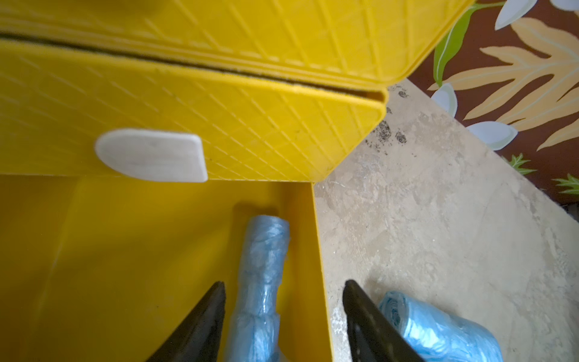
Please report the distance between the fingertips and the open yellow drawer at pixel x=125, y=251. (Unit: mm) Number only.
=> 139
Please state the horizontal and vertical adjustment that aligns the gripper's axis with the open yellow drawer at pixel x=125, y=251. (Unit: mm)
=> 125 left, then 30 down
